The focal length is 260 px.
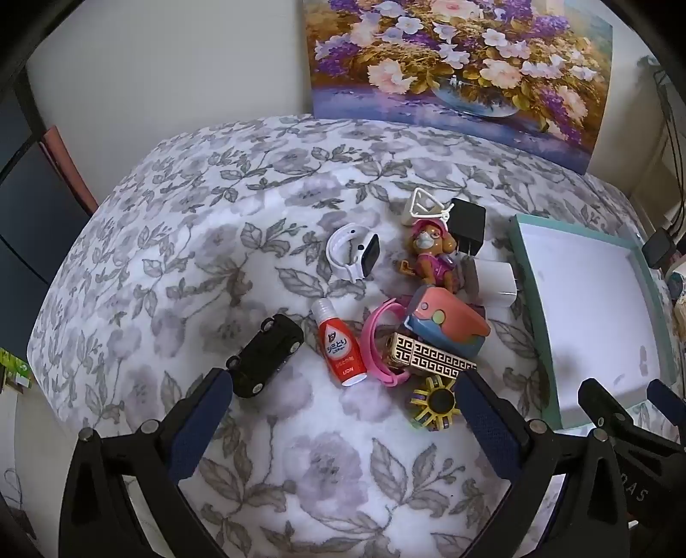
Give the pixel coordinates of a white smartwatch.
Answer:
(354, 253)

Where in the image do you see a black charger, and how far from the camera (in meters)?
(468, 225), 0.240 meters

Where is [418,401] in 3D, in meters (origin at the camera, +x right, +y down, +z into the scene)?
(0.049, 0.069, 0.155)

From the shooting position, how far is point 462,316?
187 mm

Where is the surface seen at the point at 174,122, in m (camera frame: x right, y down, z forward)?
(-0.468, -0.483, 0.507)

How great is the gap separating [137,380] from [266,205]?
259mm

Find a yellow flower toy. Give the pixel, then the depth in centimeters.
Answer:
[433, 404], 15.2 centimeters

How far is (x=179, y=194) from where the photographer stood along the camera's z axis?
1.183 ft

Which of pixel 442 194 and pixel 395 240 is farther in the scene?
pixel 442 194

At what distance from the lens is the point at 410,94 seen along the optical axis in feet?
1.184

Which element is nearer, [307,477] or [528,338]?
[307,477]

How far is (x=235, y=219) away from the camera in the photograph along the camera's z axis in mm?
305

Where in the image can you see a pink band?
(377, 344)

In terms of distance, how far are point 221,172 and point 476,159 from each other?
16.47 inches

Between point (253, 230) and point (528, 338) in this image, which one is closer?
point (528, 338)

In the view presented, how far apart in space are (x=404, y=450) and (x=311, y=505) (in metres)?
0.085

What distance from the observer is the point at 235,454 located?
0.174 metres

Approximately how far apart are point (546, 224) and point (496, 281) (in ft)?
0.442

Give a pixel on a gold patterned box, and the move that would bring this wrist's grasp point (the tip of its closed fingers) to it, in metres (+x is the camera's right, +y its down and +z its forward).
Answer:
(433, 359), offset (0.066, 0.011, 0.047)

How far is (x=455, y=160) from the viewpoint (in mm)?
339

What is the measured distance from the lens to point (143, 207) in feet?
1.190

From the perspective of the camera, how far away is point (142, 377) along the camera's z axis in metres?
0.210

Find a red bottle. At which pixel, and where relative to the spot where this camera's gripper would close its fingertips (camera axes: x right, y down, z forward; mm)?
(340, 348), offset (-1, 5, 67)
